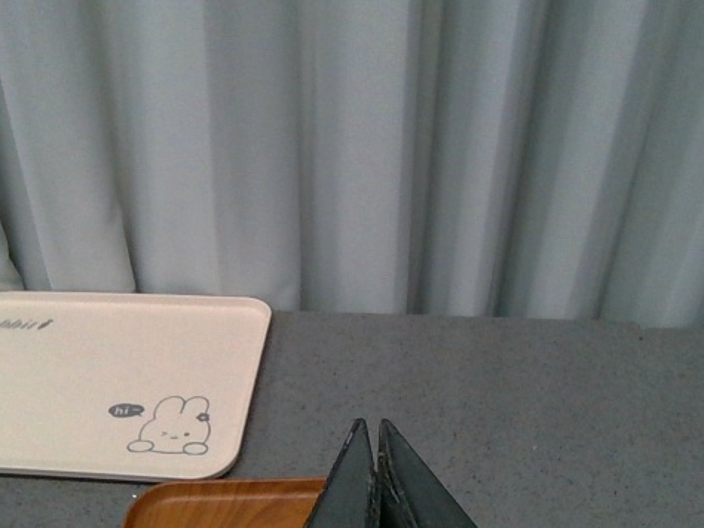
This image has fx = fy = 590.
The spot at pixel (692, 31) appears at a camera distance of 57.7 centimetres.
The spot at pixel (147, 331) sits 62.2 centimetres from the camera.
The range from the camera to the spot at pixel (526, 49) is 56.3 centimetres.
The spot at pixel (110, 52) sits 55.1 centimetres from the camera.
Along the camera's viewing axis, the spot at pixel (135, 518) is 40.4 centimetres out.
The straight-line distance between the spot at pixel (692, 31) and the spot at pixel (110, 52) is 53.9 centimetres.
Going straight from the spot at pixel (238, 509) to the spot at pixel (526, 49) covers 46.9 centimetres.
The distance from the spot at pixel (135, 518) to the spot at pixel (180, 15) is 41.3 centimetres.
